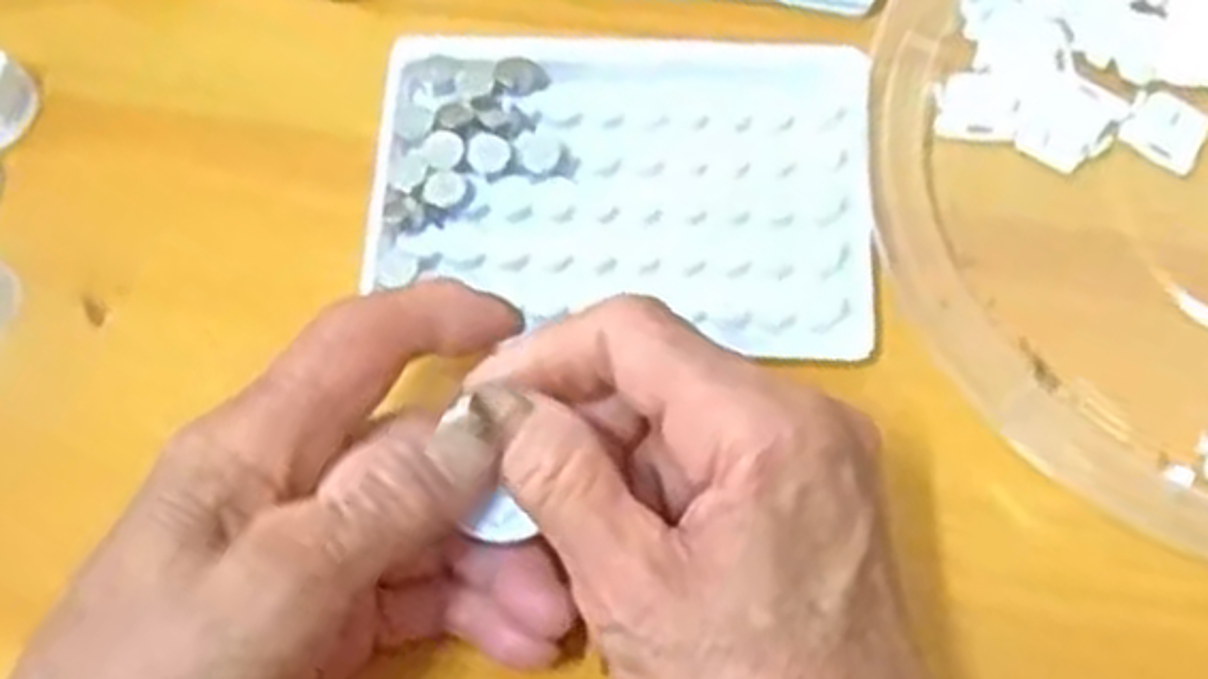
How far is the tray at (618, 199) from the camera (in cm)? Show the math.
Edges: (370, 189), (871, 211)
Real size ≈ 13.5 cm
Size in pixels = √((871 - 370)² + (211 - 189)²) = 501 px
Focal length ≈ 1550 px
Depth = focal length × real size / size in pixels = 1550 × 13.5 / 501 = 41.8 cm
